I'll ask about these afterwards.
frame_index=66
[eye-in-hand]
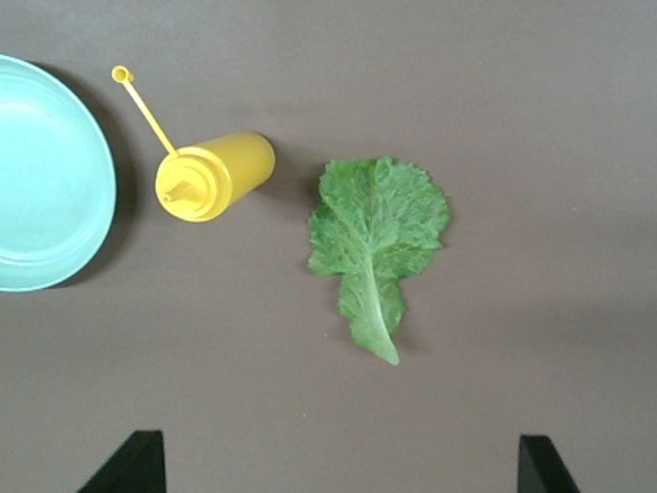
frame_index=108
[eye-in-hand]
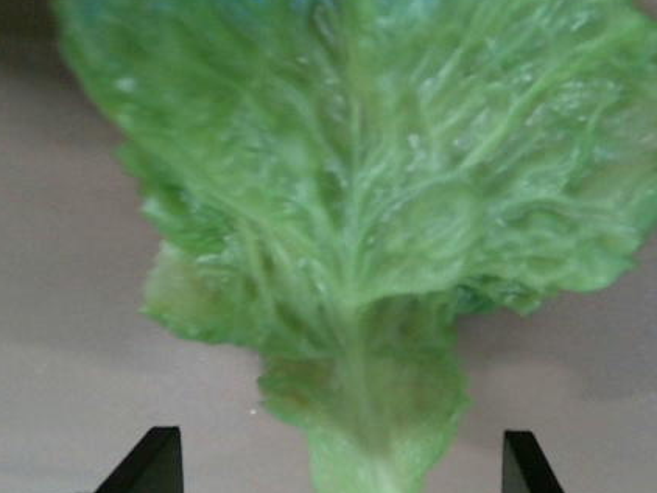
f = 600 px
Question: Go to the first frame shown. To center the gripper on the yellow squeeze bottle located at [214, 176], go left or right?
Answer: left

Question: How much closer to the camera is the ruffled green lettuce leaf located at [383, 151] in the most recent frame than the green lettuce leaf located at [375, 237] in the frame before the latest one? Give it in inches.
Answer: 15.2

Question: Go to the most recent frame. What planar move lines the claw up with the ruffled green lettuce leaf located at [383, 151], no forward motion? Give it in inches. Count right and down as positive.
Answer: [+0.4, -3.1]

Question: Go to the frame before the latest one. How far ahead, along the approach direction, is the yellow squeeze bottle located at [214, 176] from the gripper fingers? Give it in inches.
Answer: 8.3

